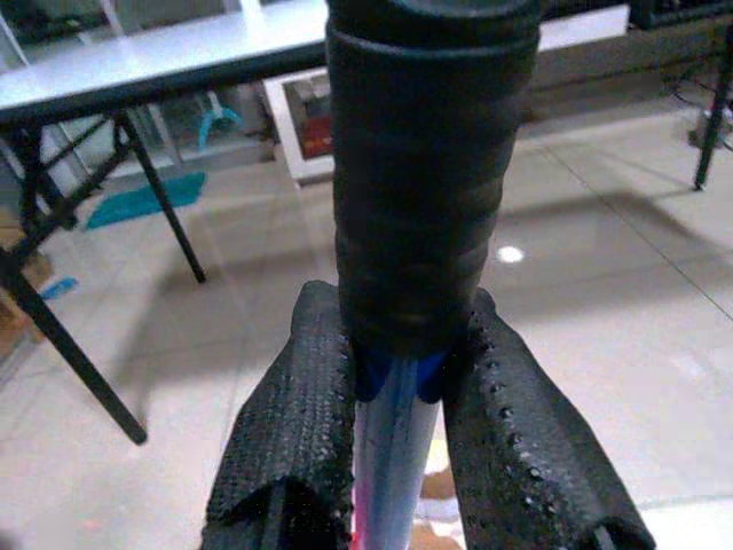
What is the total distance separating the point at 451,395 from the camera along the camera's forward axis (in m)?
0.083

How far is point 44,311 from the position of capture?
2.703 ft

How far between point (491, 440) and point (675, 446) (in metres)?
0.940

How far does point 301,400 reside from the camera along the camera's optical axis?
0.060 metres

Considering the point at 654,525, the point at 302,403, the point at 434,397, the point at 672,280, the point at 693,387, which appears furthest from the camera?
the point at 672,280

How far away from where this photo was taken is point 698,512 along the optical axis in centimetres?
72.2

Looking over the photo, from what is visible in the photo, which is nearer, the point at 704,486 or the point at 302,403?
the point at 302,403

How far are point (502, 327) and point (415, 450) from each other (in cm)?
3.9

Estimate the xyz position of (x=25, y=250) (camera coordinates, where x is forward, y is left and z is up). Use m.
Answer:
(0.821, 0.600, 0.034)

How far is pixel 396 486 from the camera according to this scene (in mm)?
110

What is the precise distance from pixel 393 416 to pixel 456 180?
0.049 metres

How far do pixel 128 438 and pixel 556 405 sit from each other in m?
1.126

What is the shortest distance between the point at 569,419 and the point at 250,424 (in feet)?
0.138

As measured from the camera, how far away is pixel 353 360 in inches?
2.82

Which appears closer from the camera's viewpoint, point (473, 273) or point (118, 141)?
point (473, 273)

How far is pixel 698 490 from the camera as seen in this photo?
743 millimetres

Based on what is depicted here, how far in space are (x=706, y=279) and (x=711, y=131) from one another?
0.460 meters

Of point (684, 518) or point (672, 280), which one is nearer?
point (684, 518)

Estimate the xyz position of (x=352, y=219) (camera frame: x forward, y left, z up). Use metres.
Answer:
(0.061, 0.002, 0.007)

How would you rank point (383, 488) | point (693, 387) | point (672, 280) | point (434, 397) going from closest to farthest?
point (434, 397)
point (383, 488)
point (693, 387)
point (672, 280)

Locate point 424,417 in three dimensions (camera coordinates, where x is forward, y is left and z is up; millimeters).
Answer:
(90, -11, -29)

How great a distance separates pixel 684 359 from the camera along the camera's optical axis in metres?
0.918

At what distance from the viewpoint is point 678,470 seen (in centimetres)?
77.1
